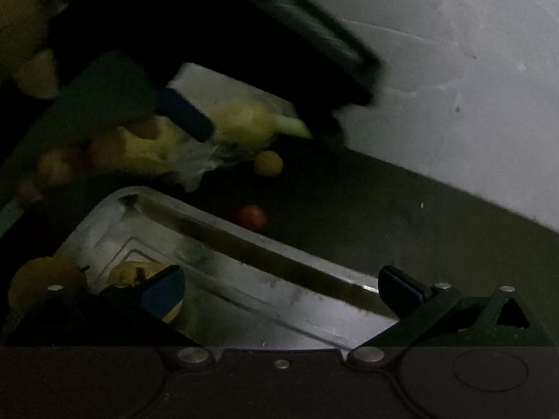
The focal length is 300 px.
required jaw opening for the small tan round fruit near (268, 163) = 1 inch
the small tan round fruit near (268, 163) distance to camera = 10 inches
